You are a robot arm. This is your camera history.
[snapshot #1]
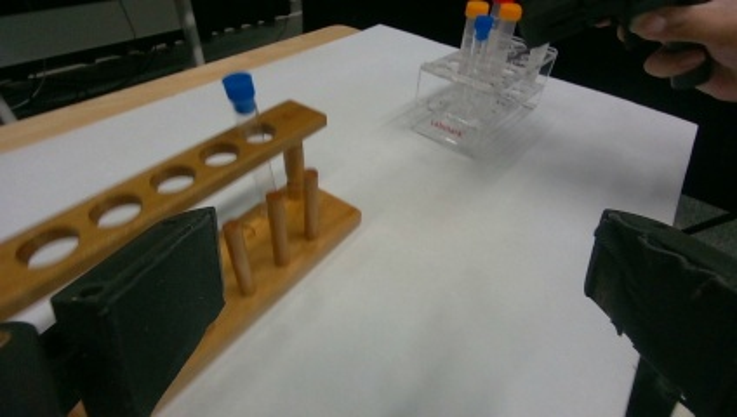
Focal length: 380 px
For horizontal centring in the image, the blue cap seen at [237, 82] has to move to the right.
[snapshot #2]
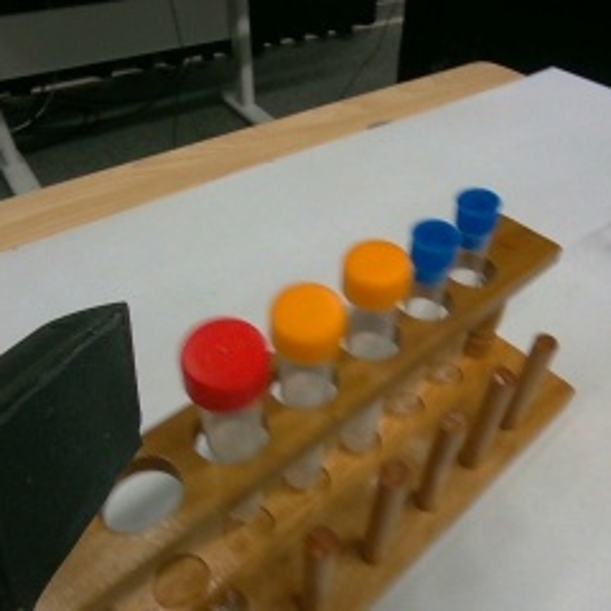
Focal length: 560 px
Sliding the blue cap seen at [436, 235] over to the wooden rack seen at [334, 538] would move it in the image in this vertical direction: down.
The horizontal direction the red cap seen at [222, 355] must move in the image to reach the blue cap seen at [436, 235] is right.
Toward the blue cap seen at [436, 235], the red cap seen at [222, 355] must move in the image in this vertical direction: up.
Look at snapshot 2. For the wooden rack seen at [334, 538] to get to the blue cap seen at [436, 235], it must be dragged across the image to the right.
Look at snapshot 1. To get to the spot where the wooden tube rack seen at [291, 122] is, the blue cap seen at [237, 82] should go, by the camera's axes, 2.1 cm to the right, 1.2 cm down and 4.2 cm forward.
